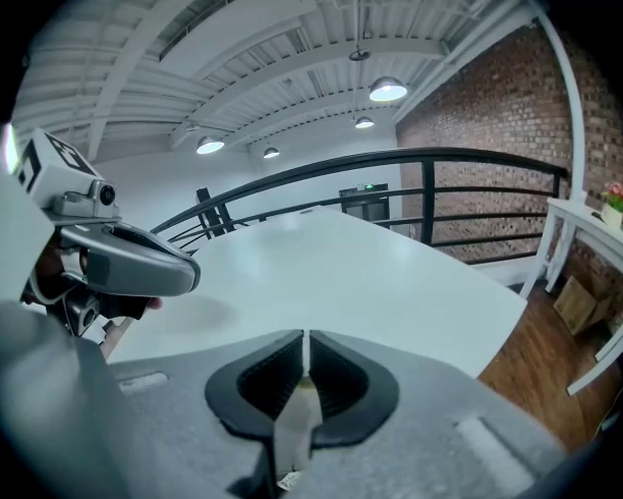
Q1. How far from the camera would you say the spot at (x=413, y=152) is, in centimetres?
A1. Approx. 66.1 centimetres.

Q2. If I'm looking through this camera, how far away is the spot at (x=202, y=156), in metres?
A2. Approx. 3.273 metres.

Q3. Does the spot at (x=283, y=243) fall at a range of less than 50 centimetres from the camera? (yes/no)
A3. Yes.

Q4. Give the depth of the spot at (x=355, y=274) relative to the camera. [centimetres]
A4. Approx. 21.7 centimetres.

